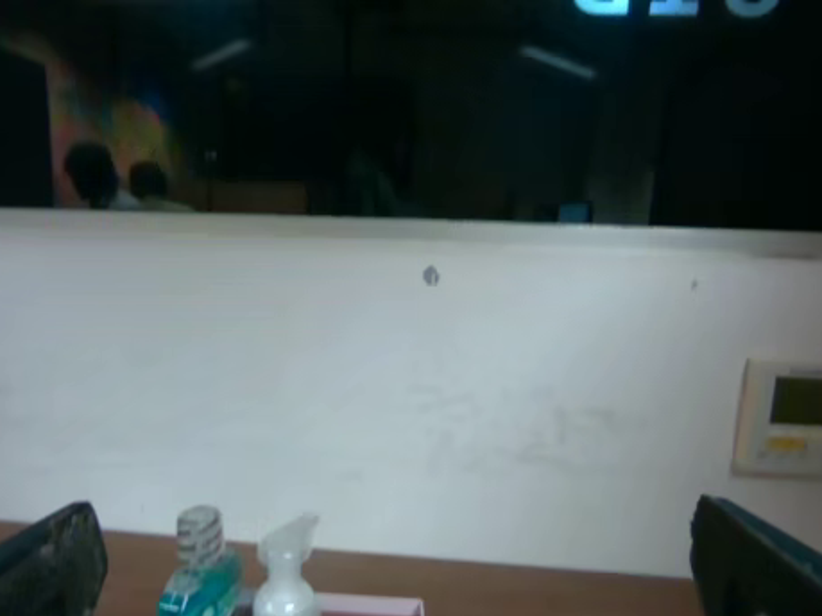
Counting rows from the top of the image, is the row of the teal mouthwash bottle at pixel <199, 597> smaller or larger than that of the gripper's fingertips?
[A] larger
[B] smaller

[A]

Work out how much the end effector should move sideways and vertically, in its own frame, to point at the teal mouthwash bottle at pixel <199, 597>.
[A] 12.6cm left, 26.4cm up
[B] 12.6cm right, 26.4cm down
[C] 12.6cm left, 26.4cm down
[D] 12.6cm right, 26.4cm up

[C]

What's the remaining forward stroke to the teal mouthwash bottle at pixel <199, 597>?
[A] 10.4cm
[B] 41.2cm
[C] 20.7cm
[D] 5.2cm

[C]

